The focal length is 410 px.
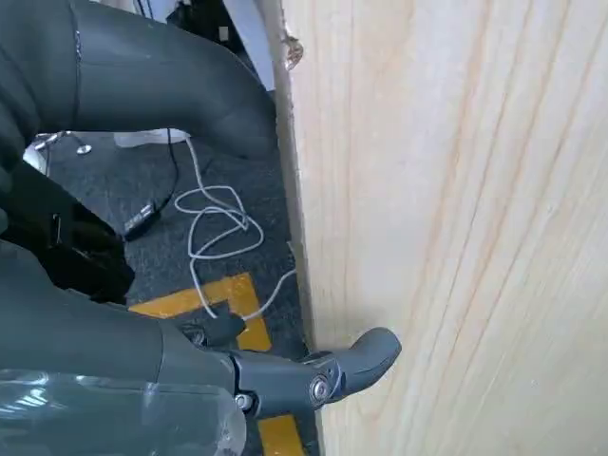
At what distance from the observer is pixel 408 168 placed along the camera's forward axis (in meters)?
0.122

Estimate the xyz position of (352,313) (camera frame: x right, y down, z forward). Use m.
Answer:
(0.019, 0.033, 0.160)

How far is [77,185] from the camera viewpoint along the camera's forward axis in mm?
1096

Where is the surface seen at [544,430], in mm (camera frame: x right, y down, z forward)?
(231, 195, 398)

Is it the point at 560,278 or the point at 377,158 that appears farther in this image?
the point at 560,278

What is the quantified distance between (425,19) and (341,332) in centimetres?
11.5

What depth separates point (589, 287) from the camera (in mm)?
221

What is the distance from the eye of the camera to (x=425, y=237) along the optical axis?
0.477ft

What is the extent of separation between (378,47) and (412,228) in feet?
0.212

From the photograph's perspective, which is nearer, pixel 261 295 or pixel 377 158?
pixel 377 158

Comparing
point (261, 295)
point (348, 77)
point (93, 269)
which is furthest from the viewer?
point (261, 295)

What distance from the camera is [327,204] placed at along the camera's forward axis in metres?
0.118

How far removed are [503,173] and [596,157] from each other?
4.2 cm

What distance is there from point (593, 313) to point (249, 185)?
966 millimetres

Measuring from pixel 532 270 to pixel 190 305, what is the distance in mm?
757

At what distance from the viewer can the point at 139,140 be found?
1.248 m

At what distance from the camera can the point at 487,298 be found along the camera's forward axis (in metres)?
0.190

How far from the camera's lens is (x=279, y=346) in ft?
2.598

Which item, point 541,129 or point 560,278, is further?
point 560,278

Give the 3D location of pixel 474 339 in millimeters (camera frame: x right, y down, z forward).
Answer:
(88, 58, 214)

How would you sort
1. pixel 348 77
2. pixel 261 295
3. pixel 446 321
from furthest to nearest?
1. pixel 261 295
2. pixel 446 321
3. pixel 348 77

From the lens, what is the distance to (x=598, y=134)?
143 mm
